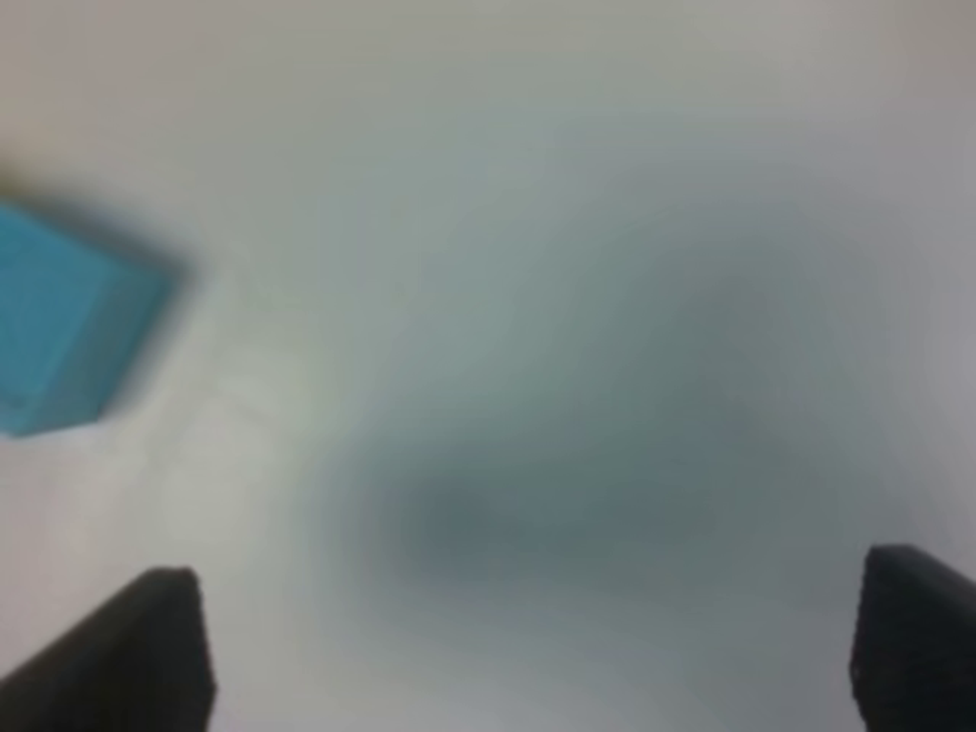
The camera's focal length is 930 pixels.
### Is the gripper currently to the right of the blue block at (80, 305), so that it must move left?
Yes

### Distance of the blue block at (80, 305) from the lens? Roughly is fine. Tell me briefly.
About 20 cm from the camera.

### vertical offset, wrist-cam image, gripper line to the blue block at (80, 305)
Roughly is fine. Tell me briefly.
Move 1 cm up.

